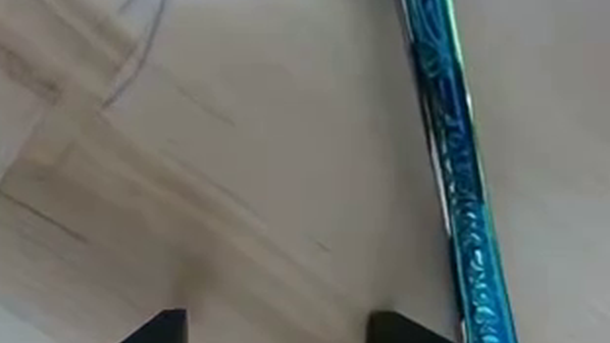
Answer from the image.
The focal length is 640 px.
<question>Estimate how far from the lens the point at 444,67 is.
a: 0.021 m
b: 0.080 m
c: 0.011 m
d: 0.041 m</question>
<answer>b: 0.080 m</answer>
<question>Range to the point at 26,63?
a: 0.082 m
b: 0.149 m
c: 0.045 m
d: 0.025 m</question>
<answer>a: 0.082 m</answer>
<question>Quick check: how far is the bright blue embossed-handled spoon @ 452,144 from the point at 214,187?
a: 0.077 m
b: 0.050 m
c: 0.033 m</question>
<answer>c: 0.033 m</answer>
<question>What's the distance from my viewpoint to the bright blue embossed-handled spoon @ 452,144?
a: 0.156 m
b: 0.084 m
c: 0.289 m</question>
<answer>b: 0.084 m</answer>
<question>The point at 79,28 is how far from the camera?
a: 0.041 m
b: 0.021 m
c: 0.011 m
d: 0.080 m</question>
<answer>d: 0.080 m</answer>
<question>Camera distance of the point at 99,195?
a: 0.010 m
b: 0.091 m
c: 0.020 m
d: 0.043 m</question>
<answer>b: 0.091 m</answer>
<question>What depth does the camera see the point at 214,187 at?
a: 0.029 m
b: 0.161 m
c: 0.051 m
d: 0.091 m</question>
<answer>d: 0.091 m</answer>
